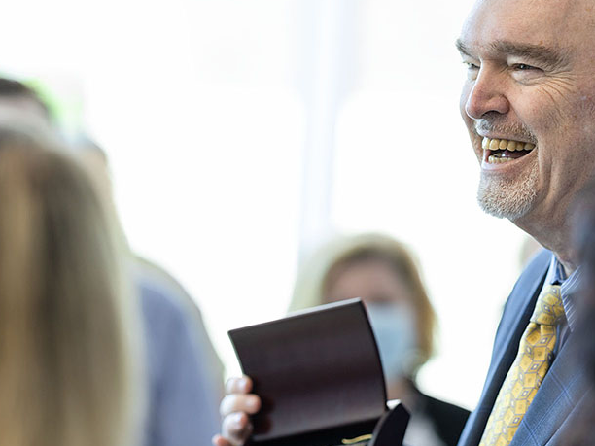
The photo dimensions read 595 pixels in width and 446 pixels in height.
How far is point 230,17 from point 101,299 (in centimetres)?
461

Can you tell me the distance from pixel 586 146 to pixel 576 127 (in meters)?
0.04

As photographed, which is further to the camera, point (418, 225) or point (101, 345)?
point (418, 225)

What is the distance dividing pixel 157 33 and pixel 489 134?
3.59m

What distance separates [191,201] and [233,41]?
2.47ft

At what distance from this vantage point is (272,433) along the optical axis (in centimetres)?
199

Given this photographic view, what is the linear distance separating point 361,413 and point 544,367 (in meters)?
0.30

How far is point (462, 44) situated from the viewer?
2.14m

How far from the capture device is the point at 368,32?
5845mm

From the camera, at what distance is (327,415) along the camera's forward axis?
6.44ft

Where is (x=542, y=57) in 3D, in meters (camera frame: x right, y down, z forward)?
(0.40, -0.27, 2.03)

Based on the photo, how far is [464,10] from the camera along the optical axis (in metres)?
5.96

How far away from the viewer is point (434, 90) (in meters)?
5.87

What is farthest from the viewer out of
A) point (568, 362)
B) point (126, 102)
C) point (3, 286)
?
point (126, 102)

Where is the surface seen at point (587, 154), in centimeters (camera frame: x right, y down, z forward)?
(47, -11, 201)

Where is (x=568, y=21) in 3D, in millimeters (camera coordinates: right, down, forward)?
(442, -328, 2025)

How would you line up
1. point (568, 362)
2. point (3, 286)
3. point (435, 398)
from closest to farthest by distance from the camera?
point (3, 286) → point (568, 362) → point (435, 398)

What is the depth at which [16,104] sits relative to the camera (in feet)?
9.63

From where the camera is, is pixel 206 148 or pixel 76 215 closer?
pixel 76 215

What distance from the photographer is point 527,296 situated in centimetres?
203

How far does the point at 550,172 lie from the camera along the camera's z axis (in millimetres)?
1998

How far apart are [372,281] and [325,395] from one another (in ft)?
6.12

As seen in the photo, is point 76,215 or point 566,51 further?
point 566,51
